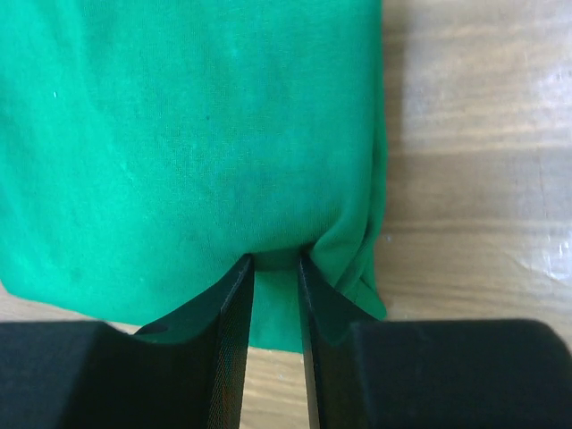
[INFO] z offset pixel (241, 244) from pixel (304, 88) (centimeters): 3
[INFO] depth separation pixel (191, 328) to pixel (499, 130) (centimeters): 3
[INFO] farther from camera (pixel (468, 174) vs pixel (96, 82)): pixel (96, 82)
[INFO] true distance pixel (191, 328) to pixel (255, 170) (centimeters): 7
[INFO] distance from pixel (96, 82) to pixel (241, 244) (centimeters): 9
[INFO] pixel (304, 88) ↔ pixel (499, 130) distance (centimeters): 6
